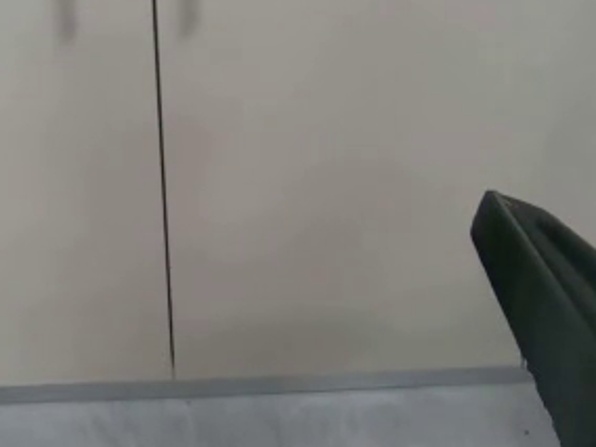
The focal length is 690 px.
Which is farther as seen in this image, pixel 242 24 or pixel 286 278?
pixel 286 278

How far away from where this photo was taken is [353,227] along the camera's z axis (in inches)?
24.65

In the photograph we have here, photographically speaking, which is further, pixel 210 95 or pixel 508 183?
pixel 508 183

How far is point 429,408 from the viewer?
88.2cm

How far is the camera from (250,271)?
64.3 centimetres

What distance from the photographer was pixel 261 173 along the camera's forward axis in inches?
22.27

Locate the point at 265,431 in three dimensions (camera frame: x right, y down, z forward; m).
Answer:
(-0.041, 0.249, 0.830)

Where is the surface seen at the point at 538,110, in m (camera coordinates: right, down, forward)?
(0.180, -0.087, 0.573)

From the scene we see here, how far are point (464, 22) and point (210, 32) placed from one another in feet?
0.58

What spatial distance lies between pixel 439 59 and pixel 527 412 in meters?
0.54

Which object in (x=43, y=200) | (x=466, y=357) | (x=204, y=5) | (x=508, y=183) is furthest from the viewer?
(x=466, y=357)

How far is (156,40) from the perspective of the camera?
1.553 ft

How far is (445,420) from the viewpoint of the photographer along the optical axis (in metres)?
0.87

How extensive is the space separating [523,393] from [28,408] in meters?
0.62

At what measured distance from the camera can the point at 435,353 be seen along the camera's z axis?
77.3 cm

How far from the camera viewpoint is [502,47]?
52.9 centimetres

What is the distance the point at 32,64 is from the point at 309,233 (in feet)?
0.91

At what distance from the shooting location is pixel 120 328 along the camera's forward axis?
0.67 m

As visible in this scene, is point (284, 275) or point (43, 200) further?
point (284, 275)

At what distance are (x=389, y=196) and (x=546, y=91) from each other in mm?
140

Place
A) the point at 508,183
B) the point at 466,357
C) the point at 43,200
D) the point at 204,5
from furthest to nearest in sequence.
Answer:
1. the point at 466,357
2. the point at 508,183
3. the point at 43,200
4. the point at 204,5

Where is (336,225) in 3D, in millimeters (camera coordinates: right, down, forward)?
(31, 1, 621)

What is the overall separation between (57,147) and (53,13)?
0.11 meters
